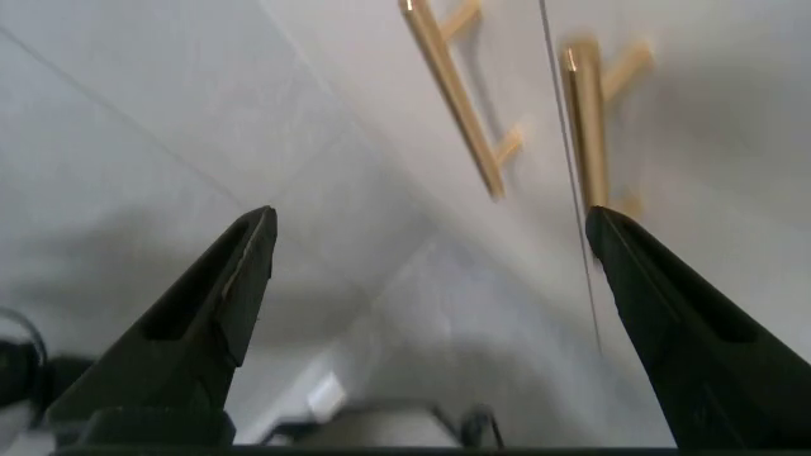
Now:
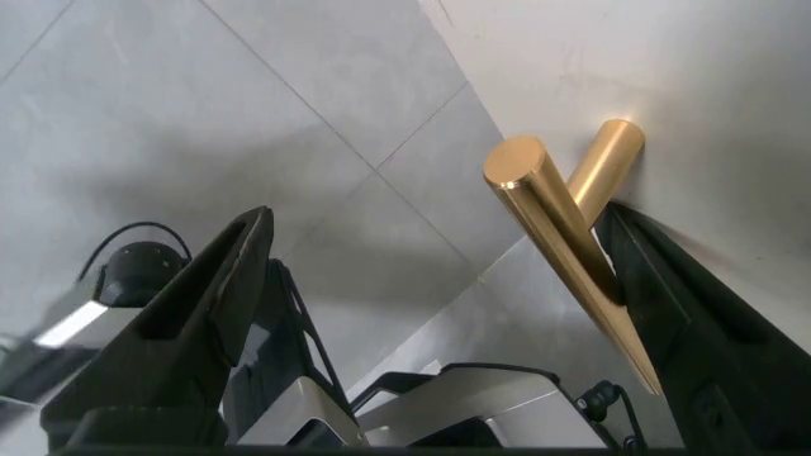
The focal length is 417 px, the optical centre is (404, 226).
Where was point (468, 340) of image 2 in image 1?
[364, 366]
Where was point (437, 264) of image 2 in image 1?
[328, 299]
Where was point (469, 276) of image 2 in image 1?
[361, 305]
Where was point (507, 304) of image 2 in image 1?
[399, 327]
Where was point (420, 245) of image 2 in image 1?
[308, 284]
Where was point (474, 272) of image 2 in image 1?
[365, 301]
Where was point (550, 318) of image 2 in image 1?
[437, 337]
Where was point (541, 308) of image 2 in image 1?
[429, 328]
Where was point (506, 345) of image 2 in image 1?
[401, 366]
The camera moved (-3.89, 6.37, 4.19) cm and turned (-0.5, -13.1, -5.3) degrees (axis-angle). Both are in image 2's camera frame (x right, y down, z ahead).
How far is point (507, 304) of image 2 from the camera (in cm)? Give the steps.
Match in image 1: (399, 327)
Lens distortion: small
Corrected for the turn = (399, 327) rotated by (0.5, 13.1, 5.3) degrees = (486, 329)
Shift in y = 329 - 304 = 25 px
Pixels from centre = 329 - 226 = 103 px
Depth = (focal length * move down - pixels from centre * move ahead) / shift = (417 * 6.37 - 103 * 4.19) / 25 = (2656.29 - 431.57) / 25 = 2224.72 / 25 = 89.0 cm
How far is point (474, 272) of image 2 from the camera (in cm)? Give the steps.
Match in image 1: (365, 301)
Lens distortion: small
Corrected for the turn = (365, 301) rotated by (0.5, 13.1, 5.3) degrees = (454, 298)
Shift in y = 298 - 272 = 26 px
Pixels from centre = 298 - 226 = 72 px
Depth = (focal length * move down - pixels from centre * move ahead) / shift = (417 * 6.37 - 72 * 4.19) / 26 = (2656.29 - 301.68) / 26 = 2354.61 / 26 = 90.6 cm
